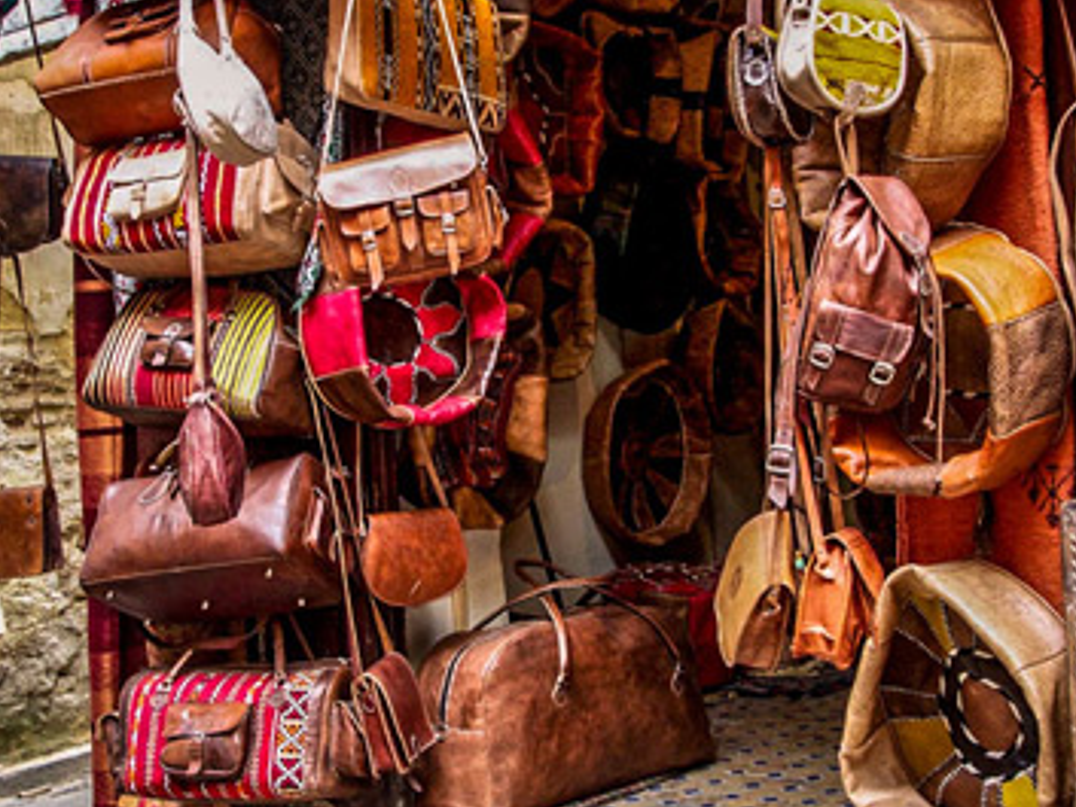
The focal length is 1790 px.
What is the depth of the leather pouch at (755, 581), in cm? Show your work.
Edges: (766, 507), (748, 673)
Real size ≈ 35.0 cm
Size in pixels = √((766 − 748)² + (673 − 507)²) = 167 px
Distance = focal length × real size / size in pixels = 1790 × 35.0 / 167 = 375.1 cm
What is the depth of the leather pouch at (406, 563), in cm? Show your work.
Edges: (358, 558), (467, 558)
Real size ≈ 27.3 cm
Size in pixels = 467 − 358 = 109 px
Distance = focal length × real size / size in pixels = 1790 × 27.3 / 109 = 448.3 cm
